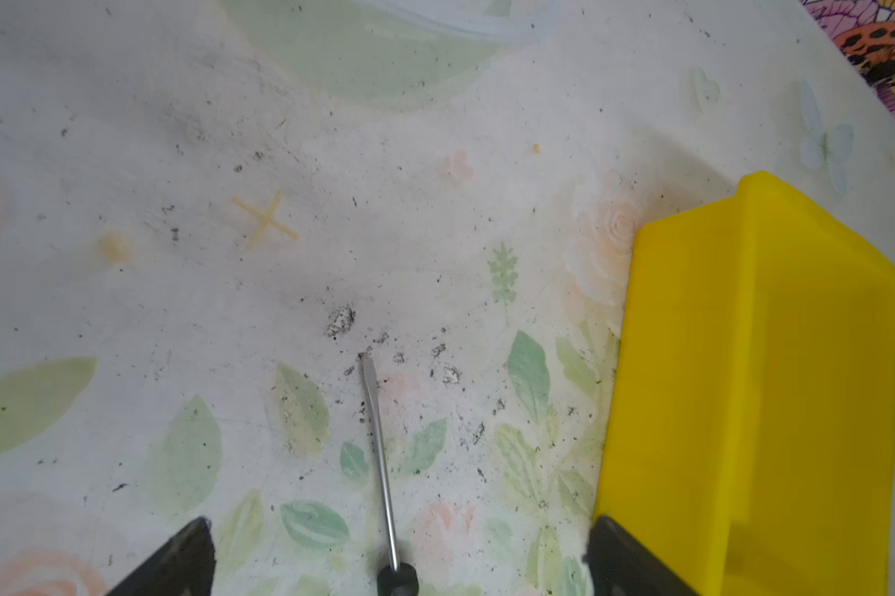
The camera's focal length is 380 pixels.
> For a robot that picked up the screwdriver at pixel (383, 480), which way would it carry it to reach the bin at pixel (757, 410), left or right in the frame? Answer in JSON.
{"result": "right"}
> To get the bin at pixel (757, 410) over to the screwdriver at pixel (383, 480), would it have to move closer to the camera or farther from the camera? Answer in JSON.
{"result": "closer"}
